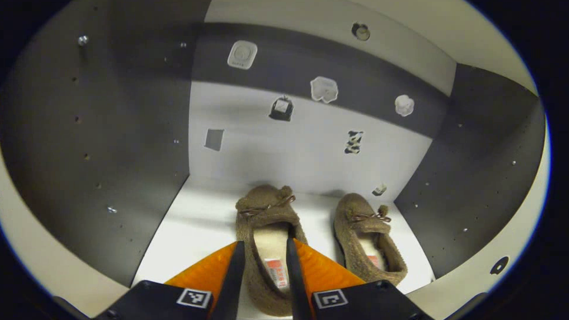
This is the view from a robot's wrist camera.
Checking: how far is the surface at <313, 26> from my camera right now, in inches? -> 9 in.
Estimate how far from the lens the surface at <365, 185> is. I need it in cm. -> 40 cm.
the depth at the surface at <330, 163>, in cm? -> 37 cm.
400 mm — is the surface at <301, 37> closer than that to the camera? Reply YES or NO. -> YES.
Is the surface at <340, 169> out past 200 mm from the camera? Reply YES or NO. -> YES.
